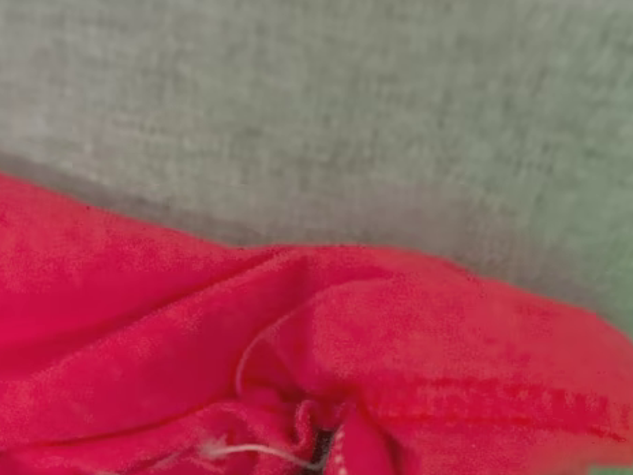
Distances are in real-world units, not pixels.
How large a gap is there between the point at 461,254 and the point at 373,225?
12mm

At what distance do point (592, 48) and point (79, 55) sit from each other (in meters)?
0.062

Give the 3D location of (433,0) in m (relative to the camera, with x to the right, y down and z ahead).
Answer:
(0.014, -0.027, 0.081)

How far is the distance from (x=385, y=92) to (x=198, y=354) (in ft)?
0.135

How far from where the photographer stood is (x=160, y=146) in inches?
3.55

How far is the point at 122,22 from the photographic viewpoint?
8.9cm

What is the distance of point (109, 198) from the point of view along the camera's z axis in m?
0.093

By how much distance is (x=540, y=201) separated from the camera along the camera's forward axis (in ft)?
0.268

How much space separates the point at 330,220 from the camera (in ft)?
0.286

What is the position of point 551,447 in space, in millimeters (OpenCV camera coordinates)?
(28, 25, 76)

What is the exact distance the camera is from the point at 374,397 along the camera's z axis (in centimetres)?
8.1

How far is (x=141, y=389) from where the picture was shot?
9.3cm

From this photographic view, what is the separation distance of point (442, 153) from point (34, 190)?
0.175ft

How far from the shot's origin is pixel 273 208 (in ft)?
0.290

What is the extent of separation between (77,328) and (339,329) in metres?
0.038

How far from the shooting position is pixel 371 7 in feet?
0.270

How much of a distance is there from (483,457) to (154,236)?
1.97 inches

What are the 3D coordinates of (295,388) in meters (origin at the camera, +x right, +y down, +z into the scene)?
(-0.003, 0.020, 0.086)
